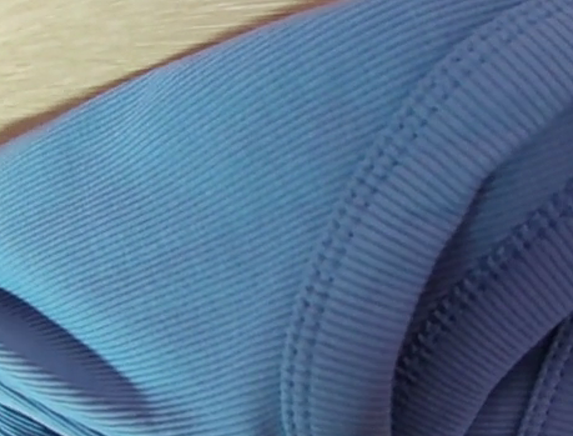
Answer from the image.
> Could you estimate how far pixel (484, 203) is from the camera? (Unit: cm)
9.1 centimeters
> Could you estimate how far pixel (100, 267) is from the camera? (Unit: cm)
11.8 centimeters
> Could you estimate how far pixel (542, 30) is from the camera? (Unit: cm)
7.5 centimeters
